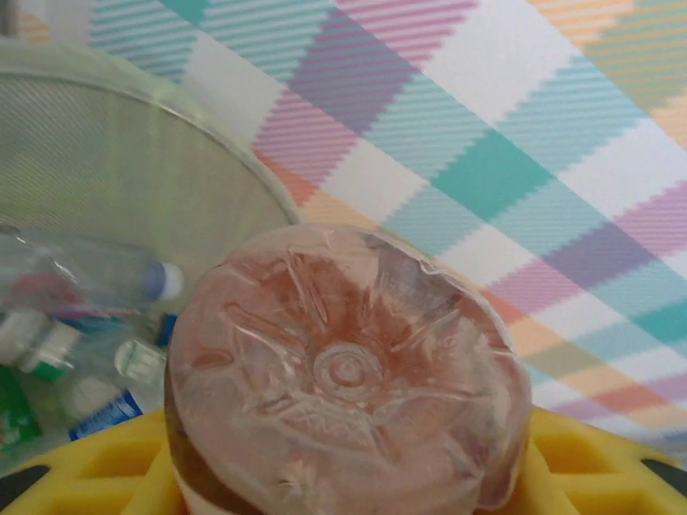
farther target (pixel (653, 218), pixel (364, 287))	pixel (653, 218)
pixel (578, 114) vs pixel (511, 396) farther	pixel (578, 114)
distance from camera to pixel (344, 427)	6.0 centimetres
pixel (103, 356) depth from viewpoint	32.0 centimetres
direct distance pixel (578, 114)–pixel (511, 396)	37.8 centimetres
